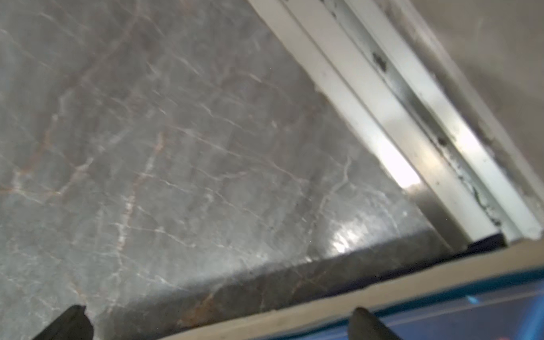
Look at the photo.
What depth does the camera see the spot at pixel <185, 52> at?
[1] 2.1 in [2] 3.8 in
[2]

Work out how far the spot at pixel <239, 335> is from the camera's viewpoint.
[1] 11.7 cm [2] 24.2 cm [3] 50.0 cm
[1]

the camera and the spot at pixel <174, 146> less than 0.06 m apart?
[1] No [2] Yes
[1]

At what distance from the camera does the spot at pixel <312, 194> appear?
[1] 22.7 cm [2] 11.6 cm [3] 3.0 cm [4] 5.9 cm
[2]

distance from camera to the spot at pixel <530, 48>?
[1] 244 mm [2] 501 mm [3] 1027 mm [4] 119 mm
[4]

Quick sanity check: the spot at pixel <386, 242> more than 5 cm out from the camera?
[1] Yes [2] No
[1]

